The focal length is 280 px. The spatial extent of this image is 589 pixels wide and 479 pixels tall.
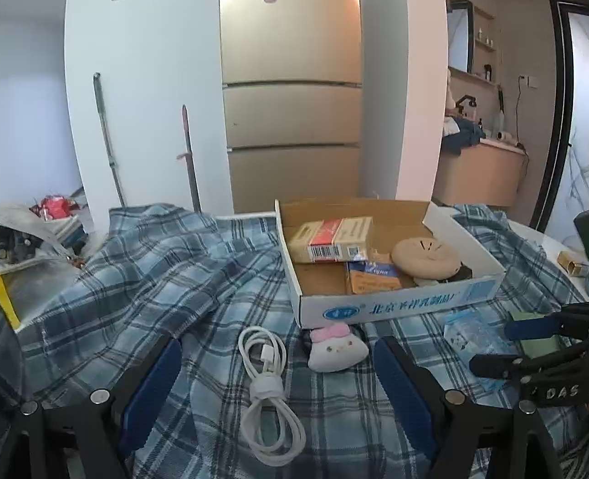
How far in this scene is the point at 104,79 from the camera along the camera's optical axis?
1075mm

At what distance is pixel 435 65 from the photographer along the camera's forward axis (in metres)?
1.00

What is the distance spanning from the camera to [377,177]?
4.814 feet

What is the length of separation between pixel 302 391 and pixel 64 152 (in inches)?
141.55

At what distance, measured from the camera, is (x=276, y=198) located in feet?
3.65

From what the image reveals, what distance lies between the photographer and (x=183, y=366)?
18.6 centimetres

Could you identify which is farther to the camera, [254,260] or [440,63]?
[440,63]

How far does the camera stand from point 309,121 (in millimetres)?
987

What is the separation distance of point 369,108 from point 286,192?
78.4 centimetres

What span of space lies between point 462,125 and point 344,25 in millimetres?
781

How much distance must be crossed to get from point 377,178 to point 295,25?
920mm

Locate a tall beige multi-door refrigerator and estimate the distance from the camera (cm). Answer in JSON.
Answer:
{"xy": [291, 82], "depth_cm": 90.3}

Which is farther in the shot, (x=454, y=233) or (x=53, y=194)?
(x=53, y=194)

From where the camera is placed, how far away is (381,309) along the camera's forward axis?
0.23m

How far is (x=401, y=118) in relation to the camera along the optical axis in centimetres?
115.0

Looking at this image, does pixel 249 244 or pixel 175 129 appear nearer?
pixel 249 244

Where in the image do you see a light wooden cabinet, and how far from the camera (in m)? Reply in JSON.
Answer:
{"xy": [480, 173], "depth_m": 1.317}

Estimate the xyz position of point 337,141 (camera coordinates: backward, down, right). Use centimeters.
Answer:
(-104.4, -38.4, 17.0)

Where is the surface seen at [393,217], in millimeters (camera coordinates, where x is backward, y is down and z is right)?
(-400, -35, 148)
